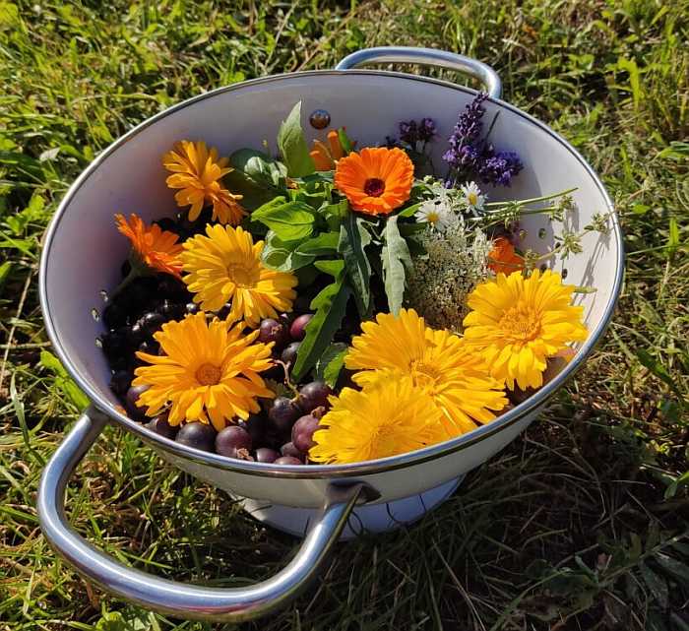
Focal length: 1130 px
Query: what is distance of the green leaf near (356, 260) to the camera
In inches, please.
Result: 21.0
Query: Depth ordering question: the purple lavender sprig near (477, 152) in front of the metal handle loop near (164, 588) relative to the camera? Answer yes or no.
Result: No.
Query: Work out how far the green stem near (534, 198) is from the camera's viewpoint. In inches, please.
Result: 22.5
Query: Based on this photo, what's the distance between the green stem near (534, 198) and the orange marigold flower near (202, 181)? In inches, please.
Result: 6.6
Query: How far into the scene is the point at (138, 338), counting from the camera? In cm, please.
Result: 54.6
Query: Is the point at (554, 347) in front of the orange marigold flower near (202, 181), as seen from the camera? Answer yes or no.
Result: Yes.
